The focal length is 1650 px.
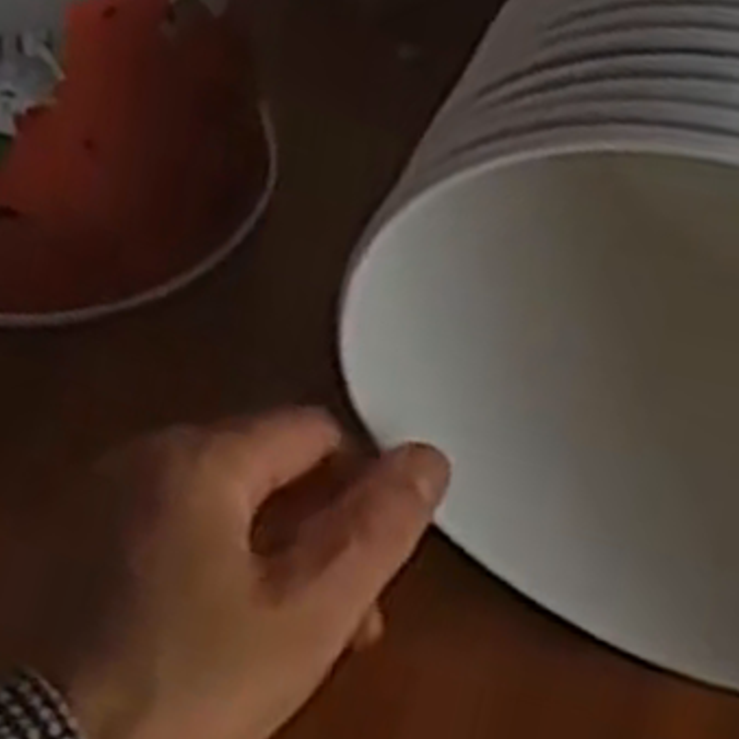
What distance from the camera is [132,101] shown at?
0.457 m

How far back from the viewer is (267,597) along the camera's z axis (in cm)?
35.4

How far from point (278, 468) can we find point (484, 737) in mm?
83

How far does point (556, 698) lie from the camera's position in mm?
403

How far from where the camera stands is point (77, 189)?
46.3 centimetres

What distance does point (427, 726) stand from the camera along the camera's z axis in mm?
396

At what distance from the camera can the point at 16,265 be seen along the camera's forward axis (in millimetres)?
480

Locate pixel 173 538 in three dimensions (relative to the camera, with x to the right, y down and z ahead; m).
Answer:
(-0.042, 0.036, 0.352)

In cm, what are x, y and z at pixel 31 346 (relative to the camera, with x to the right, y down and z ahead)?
(-10.1, -0.7, 48.5)

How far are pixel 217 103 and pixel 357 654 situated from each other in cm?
17.6

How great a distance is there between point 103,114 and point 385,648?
16.6cm

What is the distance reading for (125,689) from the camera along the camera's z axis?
340mm

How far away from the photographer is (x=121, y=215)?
0.472 meters

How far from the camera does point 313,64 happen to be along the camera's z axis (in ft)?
1.875

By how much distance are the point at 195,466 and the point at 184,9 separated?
0.517 feet

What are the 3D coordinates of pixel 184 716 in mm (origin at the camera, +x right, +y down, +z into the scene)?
(-39, 73, 344)
